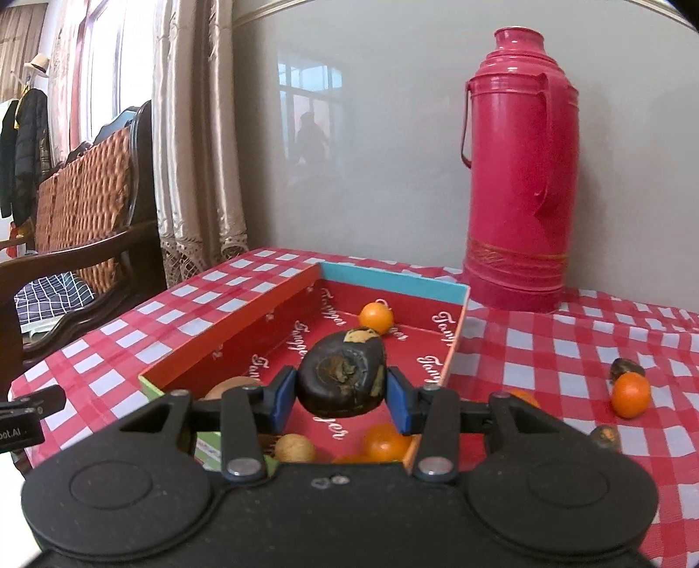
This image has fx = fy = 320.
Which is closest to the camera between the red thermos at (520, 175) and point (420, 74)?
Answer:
the red thermos at (520, 175)
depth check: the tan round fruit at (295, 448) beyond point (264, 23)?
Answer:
no
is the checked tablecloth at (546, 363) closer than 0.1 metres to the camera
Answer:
no
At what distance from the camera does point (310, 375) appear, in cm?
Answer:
12.7 centimetres
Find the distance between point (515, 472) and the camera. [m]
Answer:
0.050 metres
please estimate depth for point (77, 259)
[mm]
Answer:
504 millimetres
